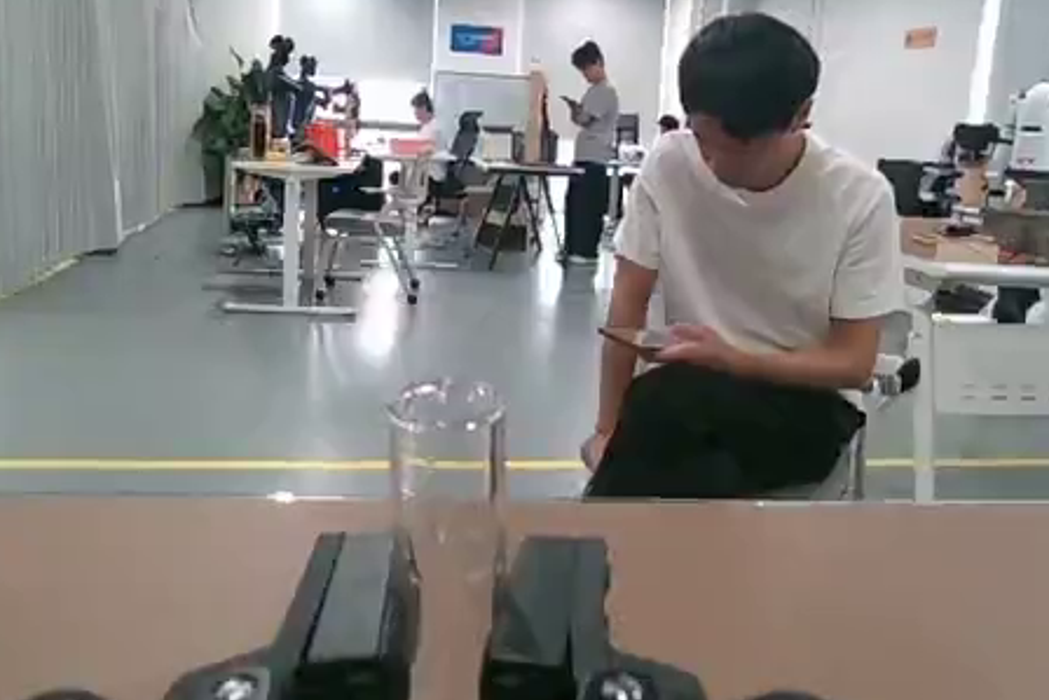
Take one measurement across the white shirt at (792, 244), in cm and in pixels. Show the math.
Real size ≈ 45.8 cm
Endpoints: (616, 238), (897, 248)
Apparent size = sqrt((897 - 616)^2 + (248 - 238)^2) = 281 px
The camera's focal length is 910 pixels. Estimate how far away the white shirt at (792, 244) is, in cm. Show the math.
Distance from the camera = focal length * real size / apparent size = 910 * 45.8 / 281 = 148.3 cm
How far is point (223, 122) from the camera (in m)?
6.935
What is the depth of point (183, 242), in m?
6.230
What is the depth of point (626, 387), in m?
1.464
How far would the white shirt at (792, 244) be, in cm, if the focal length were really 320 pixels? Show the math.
Distance from the camera = focal length * real size / apparent size = 320 * 45.8 / 281 = 52.2 cm
